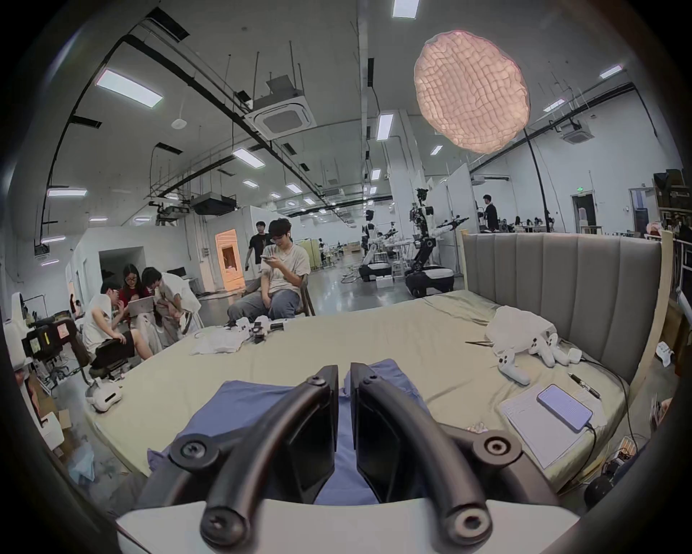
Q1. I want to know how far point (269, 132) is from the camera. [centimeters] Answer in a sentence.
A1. The camera sees point (269, 132) at a depth of 299.5 centimeters.

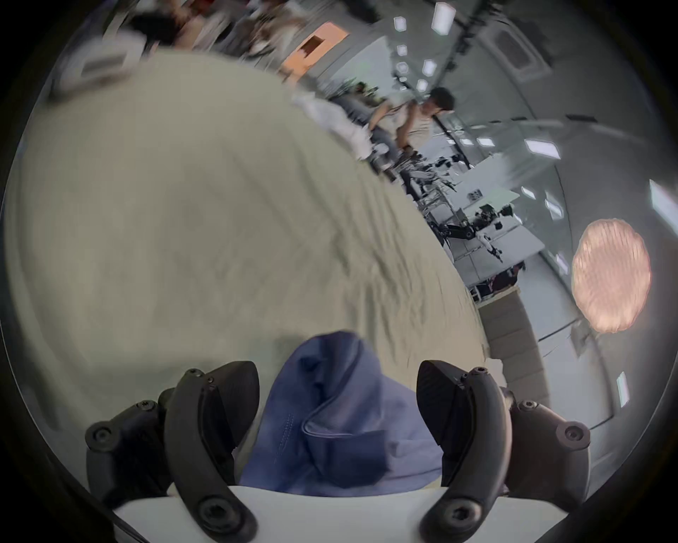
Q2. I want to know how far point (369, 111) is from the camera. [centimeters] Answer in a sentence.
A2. The camera sees point (369, 111) at a depth of 103.8 centimeters.

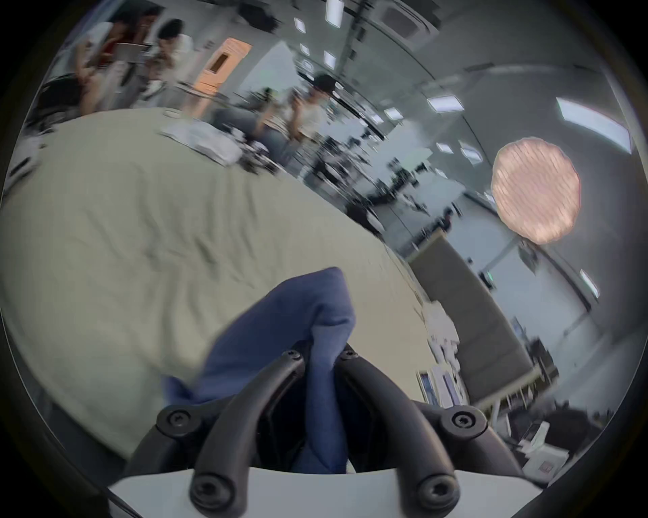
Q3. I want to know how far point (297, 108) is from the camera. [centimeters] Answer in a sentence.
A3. The camera sees point (297, 108) at a depth of 110.6 centimeters.

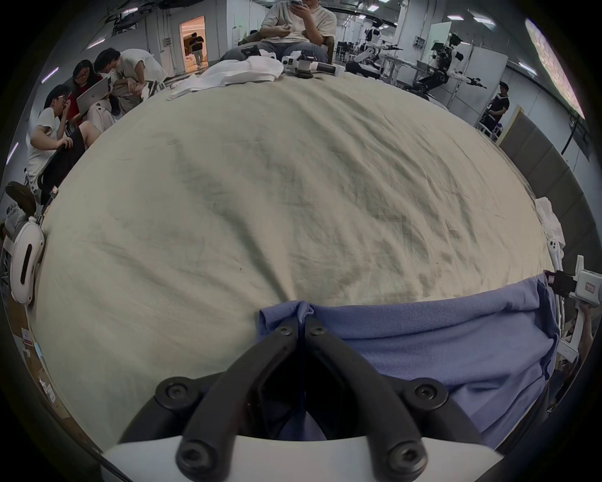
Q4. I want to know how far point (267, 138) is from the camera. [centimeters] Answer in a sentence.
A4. The camera sees point (267, 138) at a depth of 18.3 centimeters.

